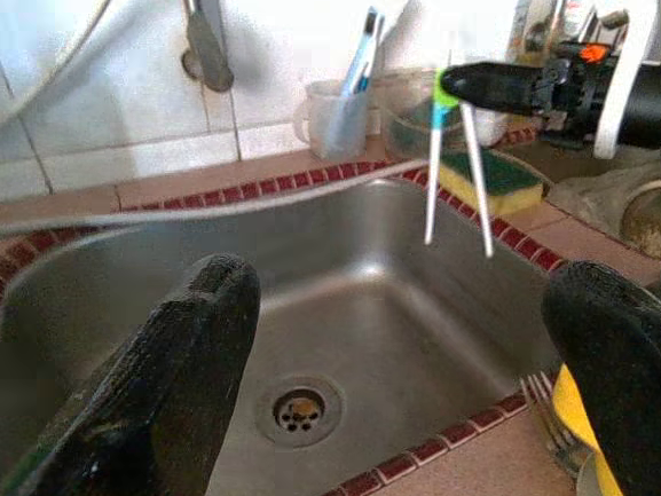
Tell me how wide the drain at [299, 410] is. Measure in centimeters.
8.1 centimeters

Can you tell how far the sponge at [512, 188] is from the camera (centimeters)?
44.3 centimeters

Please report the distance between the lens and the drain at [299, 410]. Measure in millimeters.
448 millimeters

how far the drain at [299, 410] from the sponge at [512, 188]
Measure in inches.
11.7 inches

